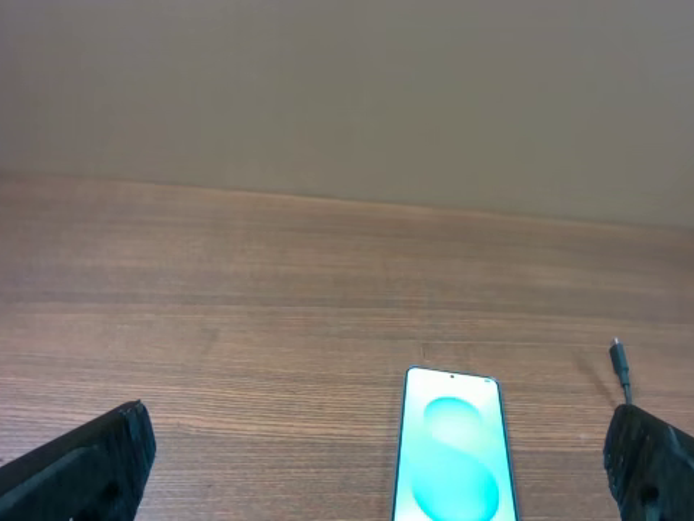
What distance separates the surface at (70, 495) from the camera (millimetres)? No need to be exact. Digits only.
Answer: 76
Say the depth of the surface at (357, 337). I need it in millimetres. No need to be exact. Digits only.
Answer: 385
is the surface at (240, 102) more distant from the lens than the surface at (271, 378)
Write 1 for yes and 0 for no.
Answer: 1
